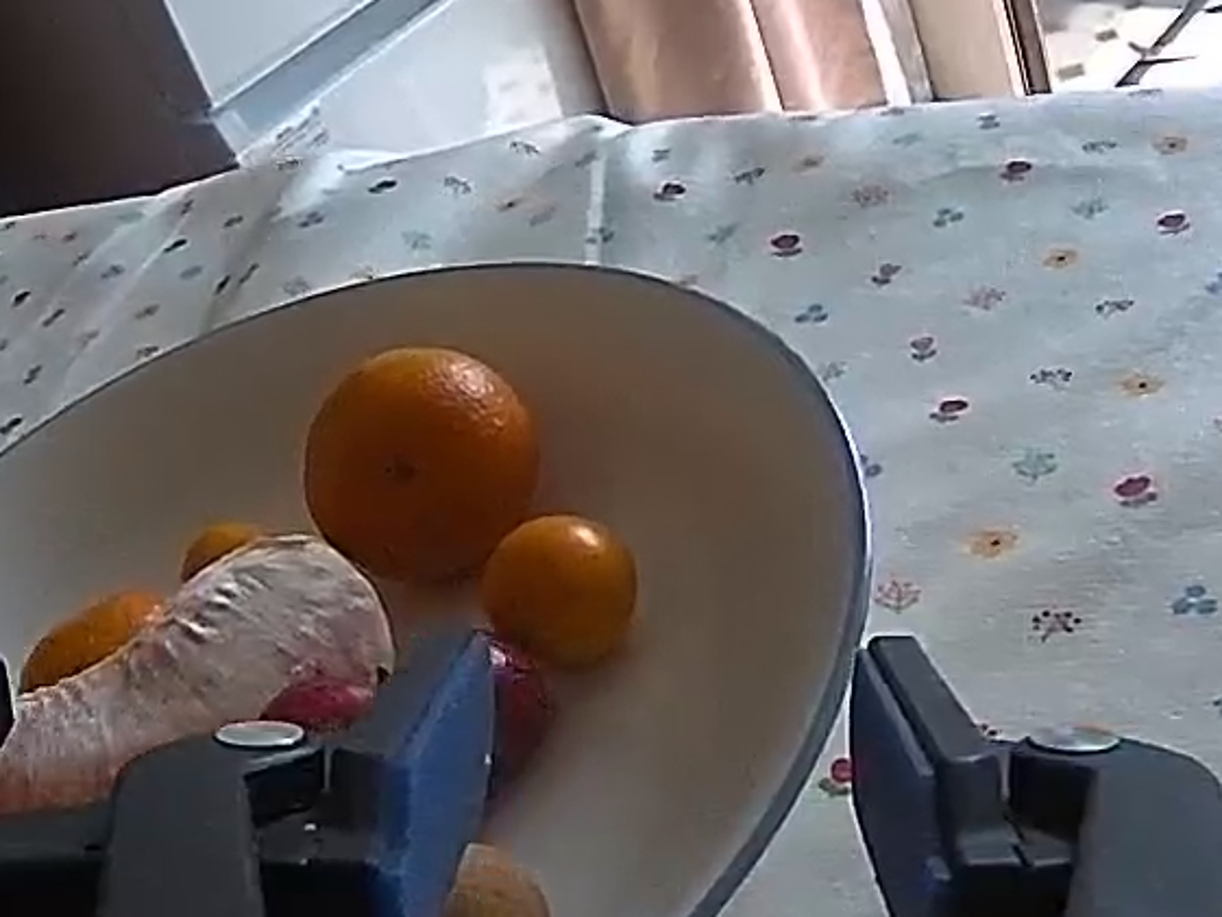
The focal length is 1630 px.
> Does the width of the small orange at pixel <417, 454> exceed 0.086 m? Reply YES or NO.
NO
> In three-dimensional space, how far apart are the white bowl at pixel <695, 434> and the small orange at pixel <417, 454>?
0.049 m
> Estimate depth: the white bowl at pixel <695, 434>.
0.280 m
